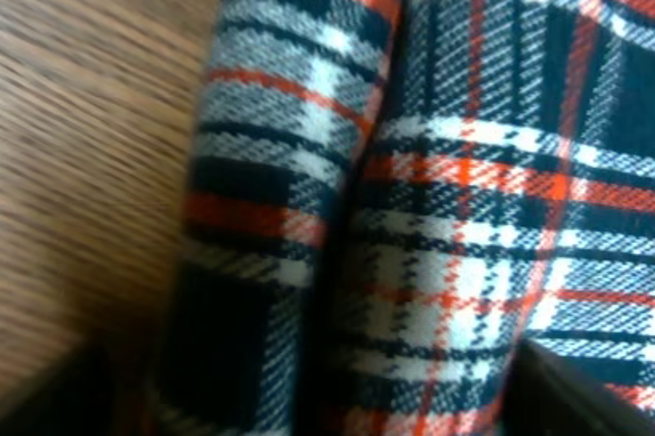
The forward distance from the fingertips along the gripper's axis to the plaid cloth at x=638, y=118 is 1.4 inches.
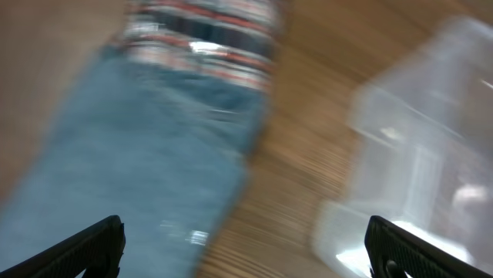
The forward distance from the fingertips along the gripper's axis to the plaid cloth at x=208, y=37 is 9.9 inches.
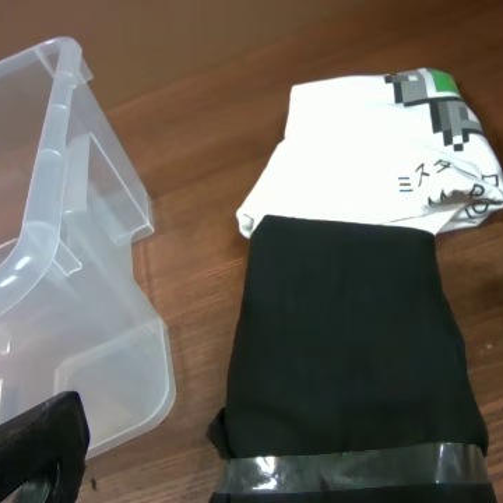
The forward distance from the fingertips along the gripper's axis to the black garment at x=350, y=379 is 2.5 inches.
